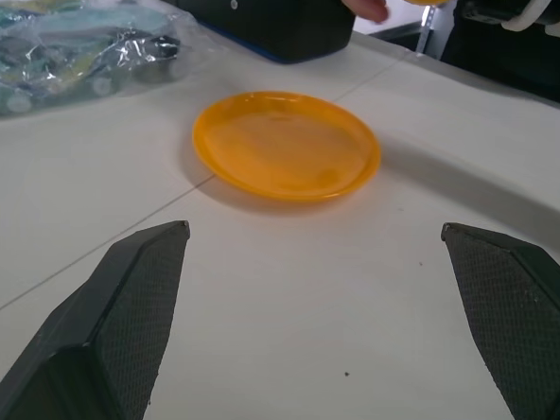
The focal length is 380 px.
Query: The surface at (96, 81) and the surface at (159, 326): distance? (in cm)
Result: 42.9
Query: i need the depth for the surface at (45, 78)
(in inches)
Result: 15.6
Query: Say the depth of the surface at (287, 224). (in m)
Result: 0.329
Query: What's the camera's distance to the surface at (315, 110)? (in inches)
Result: 17.9
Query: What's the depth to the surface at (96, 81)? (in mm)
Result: 427
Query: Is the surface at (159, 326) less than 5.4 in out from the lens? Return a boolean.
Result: True
